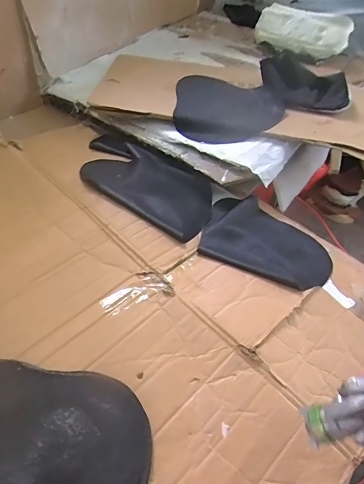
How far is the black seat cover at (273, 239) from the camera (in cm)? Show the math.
Edge pixels: (205, 225), (332, 271)
Actual size ~ 31.0 cm
Size in the image = sqrt((332 - 205)**2 + (271 - 225)**2) = 135 px
Focal length ~ 360 px
Distance = focal length * actual size / size in the image = 360 * 31.0 / 135 = 82.7 cm
